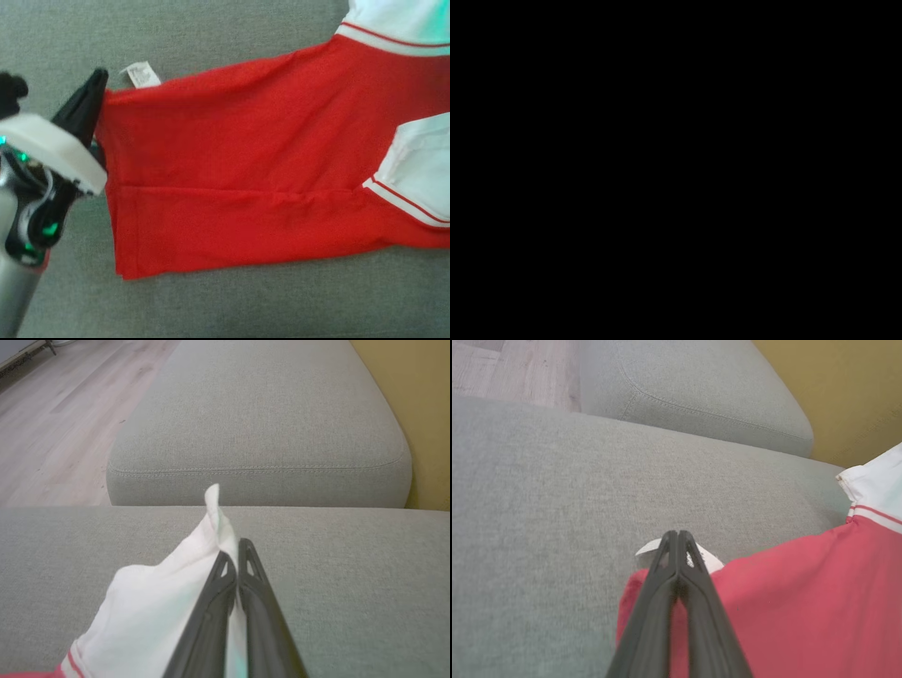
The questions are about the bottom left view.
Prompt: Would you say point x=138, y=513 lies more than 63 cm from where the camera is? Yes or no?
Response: No.

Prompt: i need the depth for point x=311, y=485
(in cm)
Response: 36.4

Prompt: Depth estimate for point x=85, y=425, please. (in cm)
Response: 127.6

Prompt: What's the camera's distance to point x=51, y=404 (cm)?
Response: 153.3

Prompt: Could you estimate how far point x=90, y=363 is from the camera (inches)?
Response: 77.0

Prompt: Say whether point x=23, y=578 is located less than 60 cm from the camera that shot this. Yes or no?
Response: Yes.

